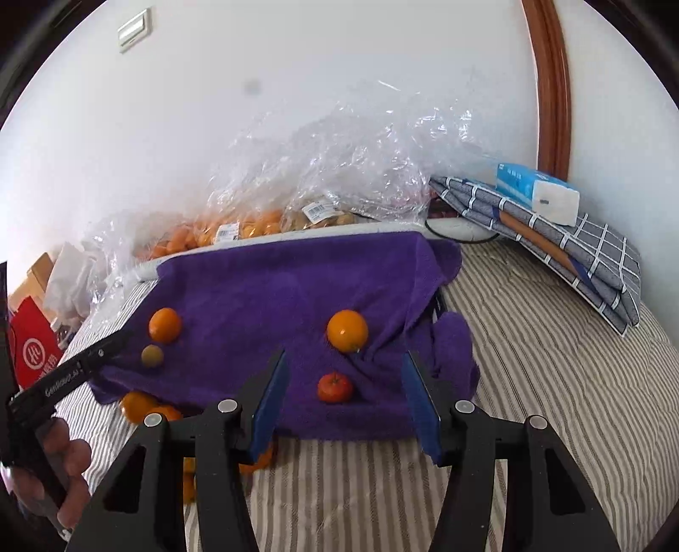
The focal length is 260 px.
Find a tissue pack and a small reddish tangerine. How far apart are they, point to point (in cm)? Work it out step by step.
Tissue pack: pixel (538, 193), depth ~ 26.4 cm
Small reddish tangerine: pixel (335, 388), depth ~ 16.3 cm
Offset in the image plane ~ 32.9 cm
Depth offset = 26.4 - 16.3 = 10.1 cm
Straight-line distance = sqrt(offset in the image plane**2 + depth offset**2) = sqrt(32.9**2 + 10.1**2) = 34.4 cm
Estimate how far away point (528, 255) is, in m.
0.285
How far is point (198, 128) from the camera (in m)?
0.335
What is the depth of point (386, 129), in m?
0.307
